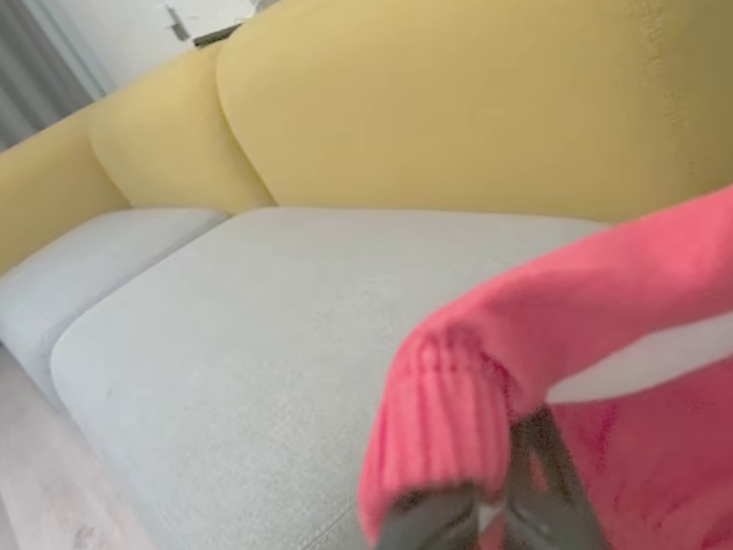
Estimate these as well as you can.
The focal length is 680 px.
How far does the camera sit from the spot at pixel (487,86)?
~0.87 m
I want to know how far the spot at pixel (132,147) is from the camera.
~2.22 m
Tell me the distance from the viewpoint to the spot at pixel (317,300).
~0.87 m
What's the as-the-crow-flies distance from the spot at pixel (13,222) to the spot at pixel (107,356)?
~1.71 m
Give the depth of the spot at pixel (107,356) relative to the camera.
~1.13 m
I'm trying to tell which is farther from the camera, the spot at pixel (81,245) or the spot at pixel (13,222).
The spot at pixel (13,222)
